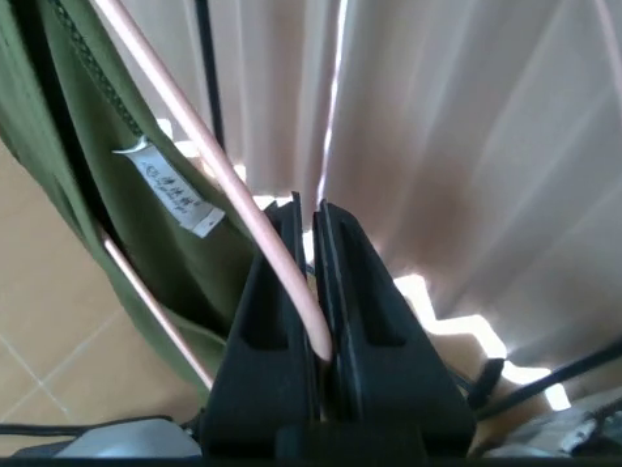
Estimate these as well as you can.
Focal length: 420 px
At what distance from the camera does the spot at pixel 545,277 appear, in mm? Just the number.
846
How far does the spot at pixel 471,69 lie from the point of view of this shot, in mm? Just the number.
622
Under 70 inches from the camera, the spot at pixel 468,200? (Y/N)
Y
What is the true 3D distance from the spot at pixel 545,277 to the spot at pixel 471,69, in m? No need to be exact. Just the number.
0.45
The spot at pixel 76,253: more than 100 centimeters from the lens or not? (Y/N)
Y
